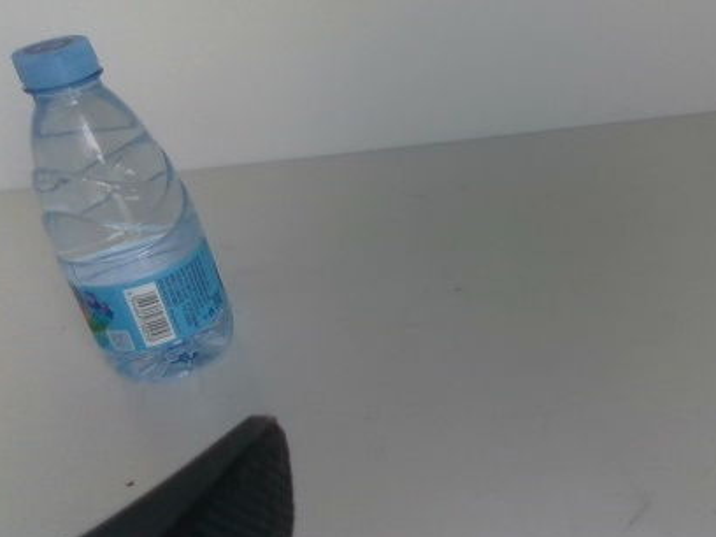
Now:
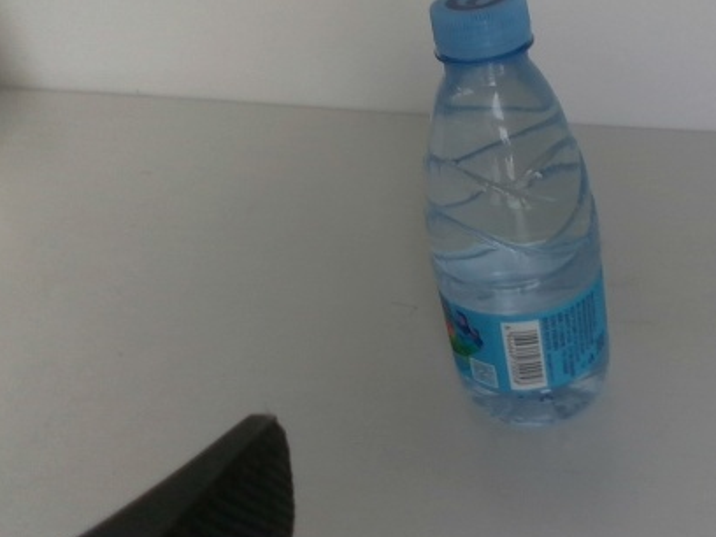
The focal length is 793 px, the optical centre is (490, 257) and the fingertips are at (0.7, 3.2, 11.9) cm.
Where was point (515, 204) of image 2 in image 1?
[115, 195]
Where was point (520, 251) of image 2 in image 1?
[125, 228]
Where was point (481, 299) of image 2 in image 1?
[102, 273]
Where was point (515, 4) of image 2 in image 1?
[81, 44]
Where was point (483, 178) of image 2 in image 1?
[82, 179]
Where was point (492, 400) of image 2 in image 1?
[133, 364]
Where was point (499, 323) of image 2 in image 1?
[121, 291]
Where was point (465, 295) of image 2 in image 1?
[88, 275]
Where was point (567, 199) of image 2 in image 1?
[157, 185]
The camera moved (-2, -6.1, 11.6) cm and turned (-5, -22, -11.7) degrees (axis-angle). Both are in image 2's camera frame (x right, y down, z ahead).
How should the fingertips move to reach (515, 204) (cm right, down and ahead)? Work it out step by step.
In image 1: (115, 195)
Lens distortion: small
With the camera's turn undone = (115, 195) rotated by (5, 22, 11.7) degrees = (465, 94)
Shift in y = 94 - 204 = -110 px
Pixels from centre = 94 - 257 = -163 px
Depth = (focal length × move down - pixels from centre × move ahead) / shift = (793 × (-6.1) - (-163) × 11.6) / (-110) = (-4837.3 - (-1890.8)) / (-110) = -2946.5 / (-110) = 26.8 cm
Right of the camera = (x - centre x) × depth / focal length = (515 - 490) × 26.8 / 793 = 0.8 cm
Down from the camera = (y - centre y) × depth / focal length = (204 - 257) × 26.8 / 793 = -1.8 cm
Offset = (right, down, depth) - fingertips = (0.8, -1.8, 26.8) - (0.7, 3.2, 11.9) = (0.1, -5.0, 14.9) cm
Between the fingers? no
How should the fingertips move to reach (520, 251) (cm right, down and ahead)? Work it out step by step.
In image 1: (125, 228)
Lens distortion: small
With the camera's turn undone = (125, 228) rotated by (5, 22, 11.7) degrees = (468, 126)
Shift in y = 126 - 251 = -125 px
Pixels from centre = 126 - 257 = -131 px
Depth = (focal length × move down - pixels from centre × move ahead) / shift = (793 × (-6.1) - (-131) × 11.6) / (-125) = (-4837.3 - (-1519.6)) / (-125) = -3317.7 / (-125) = 26.5 cm
Right of the camera = (x - centre x) × depth / focal length = (520 - 490) × 26.5 / 793 = 1.0 cm
Down from the camera = (y - centre y) × depth / focal length = (251 - 257) × 26.5 / 793 = -0.2 cm
Offset = (right, down, depth) - fingertips = (1.0, -0.2, 26.5) - (0.7, 3.2, 11.9) = (0.3, -3.4, 14.6) cm
Between the fingers? no
